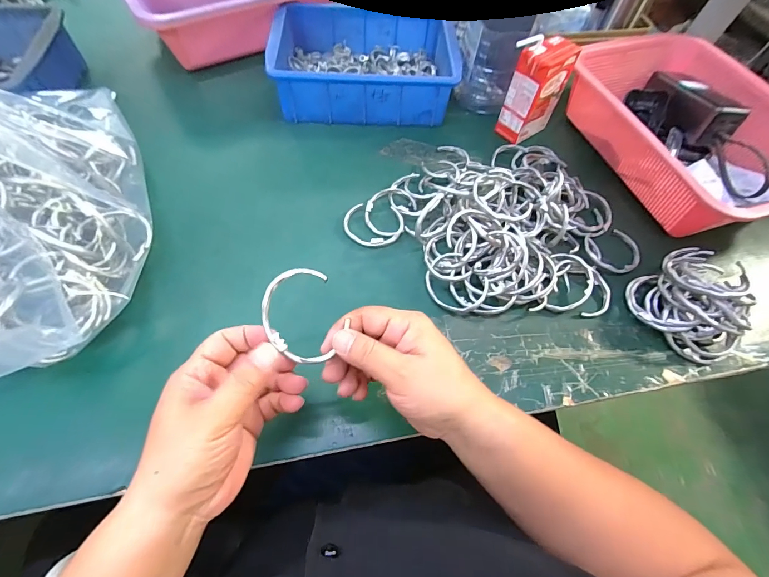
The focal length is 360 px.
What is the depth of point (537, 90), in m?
0.44
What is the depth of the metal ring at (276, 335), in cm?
24.8
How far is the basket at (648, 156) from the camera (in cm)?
44.7
